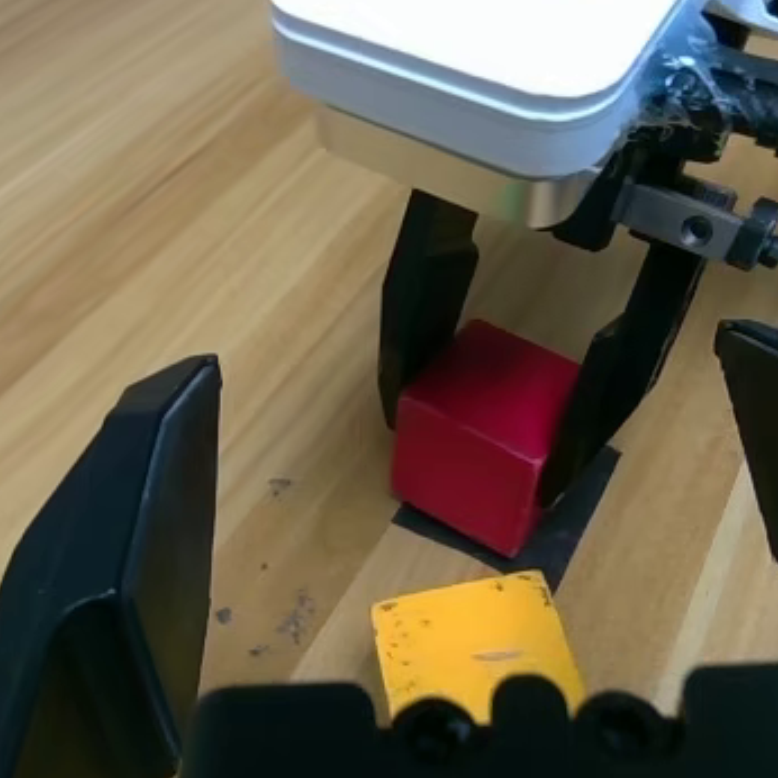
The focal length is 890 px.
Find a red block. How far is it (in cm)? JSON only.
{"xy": [480, 432], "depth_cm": 22.1}
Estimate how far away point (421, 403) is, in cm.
22.7
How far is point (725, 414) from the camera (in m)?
0.27
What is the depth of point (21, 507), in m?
0.26
